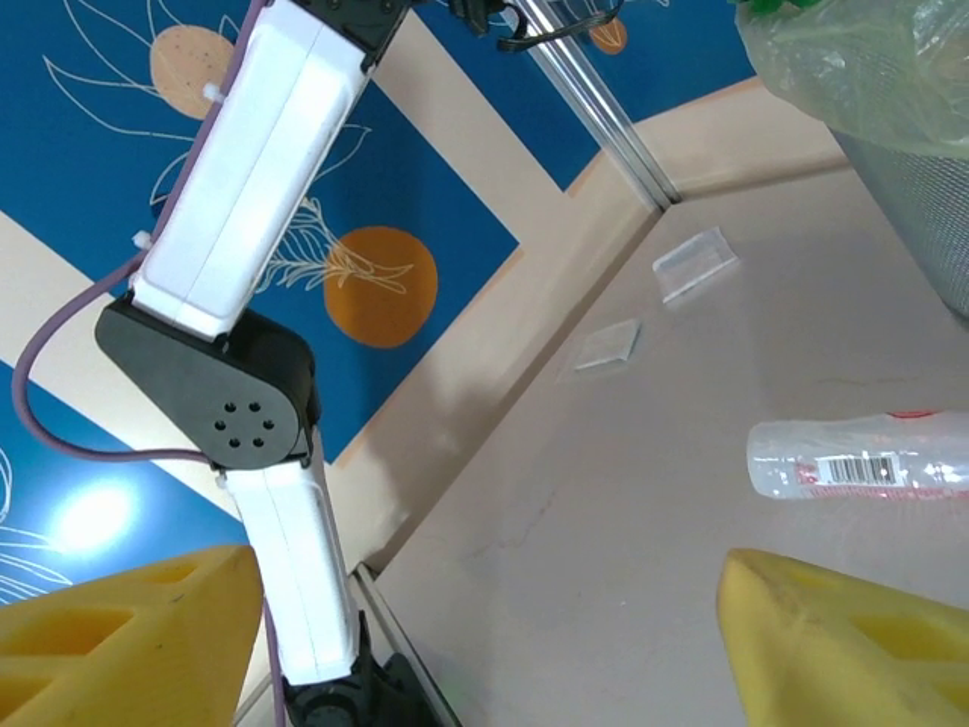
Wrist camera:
In this image, how far are the gripper's fingertips from the white-capped bottle (cm)? Digits only. 36.3
